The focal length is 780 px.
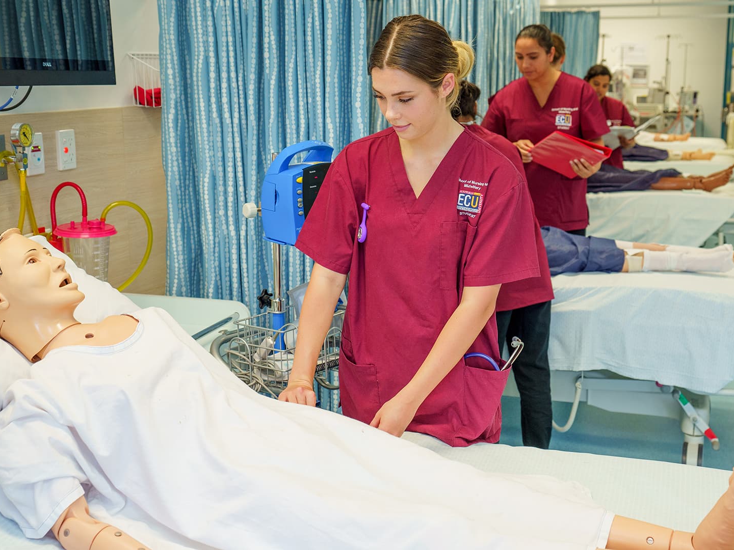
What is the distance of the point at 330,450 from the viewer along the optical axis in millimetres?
1384

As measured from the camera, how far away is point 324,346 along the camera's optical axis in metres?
2.02

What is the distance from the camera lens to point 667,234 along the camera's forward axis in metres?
4.48

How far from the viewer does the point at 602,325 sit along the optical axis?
2621mm

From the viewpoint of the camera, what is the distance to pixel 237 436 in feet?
4.62

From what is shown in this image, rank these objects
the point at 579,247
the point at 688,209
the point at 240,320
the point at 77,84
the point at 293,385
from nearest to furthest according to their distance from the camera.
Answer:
the point at 293,385
the point at 240,320
the point at 77,84
the point at 579,247
the point at 688,209

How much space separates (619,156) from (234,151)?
3378 mm

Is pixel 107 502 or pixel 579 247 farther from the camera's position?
pixel 579 247

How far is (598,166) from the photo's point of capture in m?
3.31

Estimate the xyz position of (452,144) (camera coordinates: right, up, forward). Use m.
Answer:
(0.19, 0.28, 1.69)

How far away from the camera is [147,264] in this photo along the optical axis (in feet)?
9.68

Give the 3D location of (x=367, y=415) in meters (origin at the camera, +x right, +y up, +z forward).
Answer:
(0.00, -0.32, 1.79)

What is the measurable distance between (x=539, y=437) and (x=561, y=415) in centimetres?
75

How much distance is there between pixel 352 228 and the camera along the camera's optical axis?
68.4 inches

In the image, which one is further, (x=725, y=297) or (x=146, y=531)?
(x=725, y=297)

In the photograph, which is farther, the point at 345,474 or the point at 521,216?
the point at 521,216

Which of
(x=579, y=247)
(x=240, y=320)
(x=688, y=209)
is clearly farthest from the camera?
(x=688, y=209)

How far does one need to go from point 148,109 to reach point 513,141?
158cm

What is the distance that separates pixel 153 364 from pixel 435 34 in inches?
33.2

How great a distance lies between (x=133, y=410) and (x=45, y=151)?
1.33 meters

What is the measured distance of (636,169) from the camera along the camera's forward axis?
5562 mm

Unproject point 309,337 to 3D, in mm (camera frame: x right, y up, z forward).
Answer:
(-124, -136, 1702)

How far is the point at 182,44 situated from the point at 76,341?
1.39m
